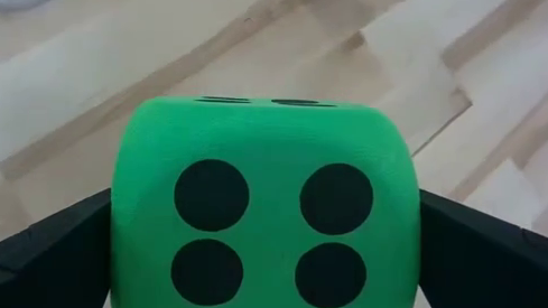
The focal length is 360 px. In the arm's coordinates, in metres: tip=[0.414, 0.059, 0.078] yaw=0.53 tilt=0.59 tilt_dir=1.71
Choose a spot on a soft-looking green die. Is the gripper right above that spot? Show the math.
Soft-looking green die: pixel (265, 190)
Spot straight below the gripper: (263, 196)
Gap right in the picture ≈ -0.009 m
Gap up in the picture ≈ 0.001 m
Picture right, in the arm's axes = (cos(yaw), sin(yaw)) = (cos(0.53), sin(0.53)) = (0.863, 0.506)
Picture up, in the arm's axes = (-sin(yaw), cos(yaw)) = (-0.506, 0.863)
Move = gap right · picture right + gap up · picture up = -0.009 · (0.863, 0.506) + 0.001 · (-0.506, 0.863) = (-0.008, -0.004) m
Goal = tip + move = (0.414, 0.059) + (-0.008, -0.004) = (0.406, 0.055) m
Length of the move = √((-0.008)² + (-0.004)²) = 0.009 m
Lined up (within 0.02 m)? 0.009 < 0.02, so yes
